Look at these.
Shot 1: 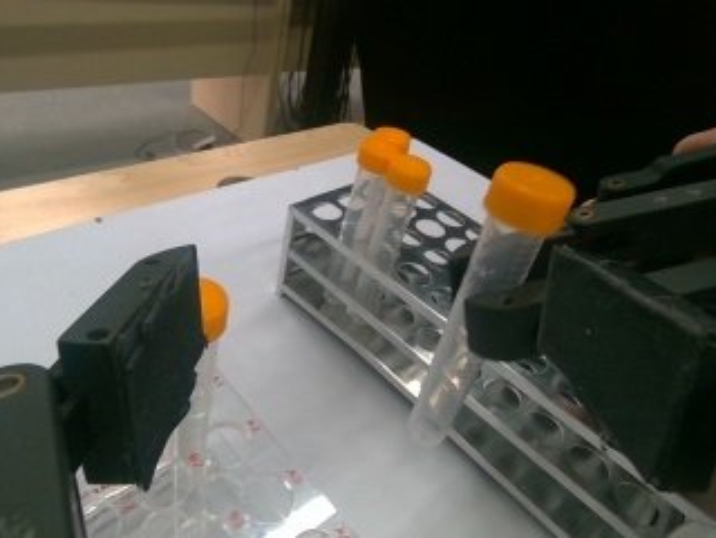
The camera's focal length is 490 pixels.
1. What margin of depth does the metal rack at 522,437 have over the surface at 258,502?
76 millimeters
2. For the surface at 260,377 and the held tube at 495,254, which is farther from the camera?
the surface at 260,377
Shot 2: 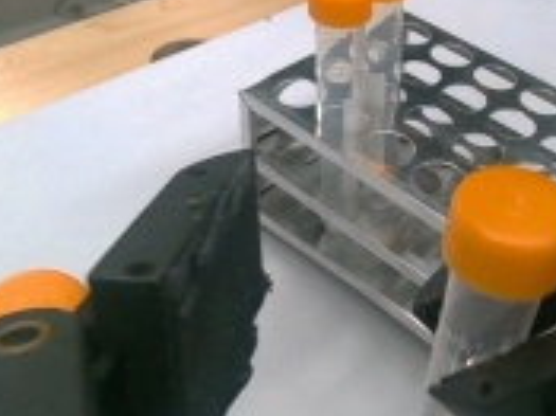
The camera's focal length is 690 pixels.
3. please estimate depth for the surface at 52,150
361 millimeters
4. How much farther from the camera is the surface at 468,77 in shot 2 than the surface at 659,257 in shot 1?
107 millimeters
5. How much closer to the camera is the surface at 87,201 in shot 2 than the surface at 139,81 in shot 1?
1145 millimeters
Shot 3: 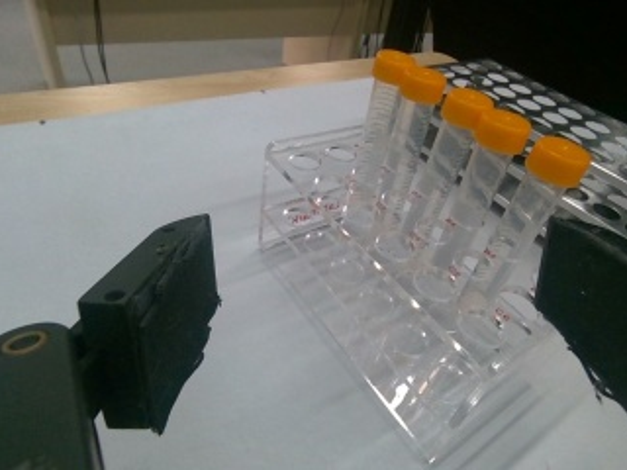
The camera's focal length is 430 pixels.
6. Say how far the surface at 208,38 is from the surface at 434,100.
1581 millimeters
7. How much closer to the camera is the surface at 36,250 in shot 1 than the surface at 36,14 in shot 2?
1565 millimeters
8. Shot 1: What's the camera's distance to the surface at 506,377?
227 millimeters
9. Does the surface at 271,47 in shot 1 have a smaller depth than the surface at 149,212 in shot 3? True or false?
false
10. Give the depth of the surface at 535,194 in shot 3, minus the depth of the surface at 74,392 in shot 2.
94 millimeters
